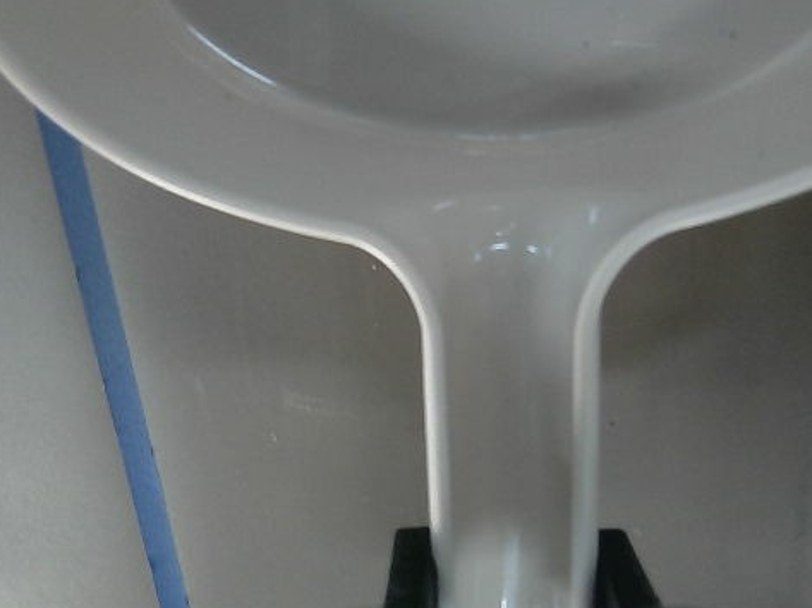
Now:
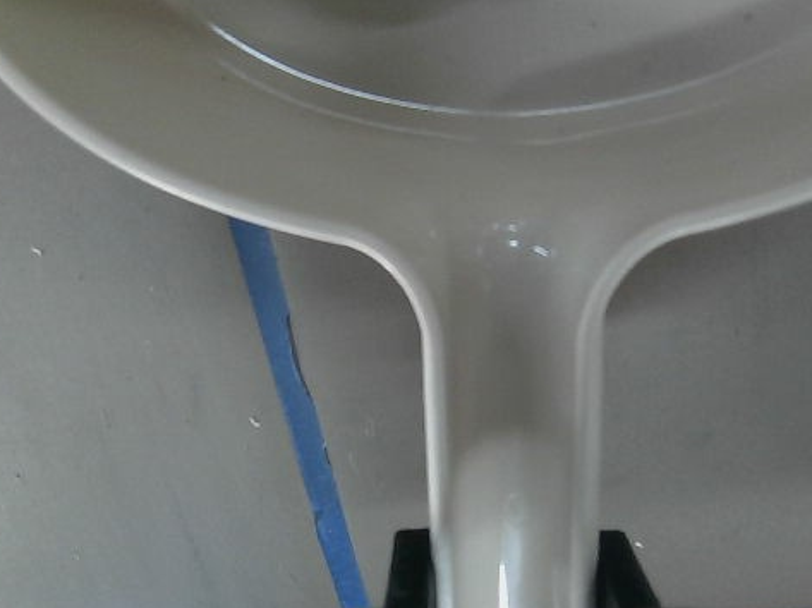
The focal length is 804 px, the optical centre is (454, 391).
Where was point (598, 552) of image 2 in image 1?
on the gripper
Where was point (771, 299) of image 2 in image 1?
out of view
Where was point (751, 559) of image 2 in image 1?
out of view
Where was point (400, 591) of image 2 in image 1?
on the gripper
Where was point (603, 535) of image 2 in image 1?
on the gripper
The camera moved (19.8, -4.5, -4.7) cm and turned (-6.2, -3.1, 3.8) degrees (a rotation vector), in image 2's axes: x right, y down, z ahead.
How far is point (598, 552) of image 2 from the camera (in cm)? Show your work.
In image 1: it moves with the camera, so can't triangulate
Depth by eye ≈ 14.6 cm
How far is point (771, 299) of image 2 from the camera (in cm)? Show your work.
In image 1: out of view, so can't triangulate
Depth by eye ≈ 20.5 cm
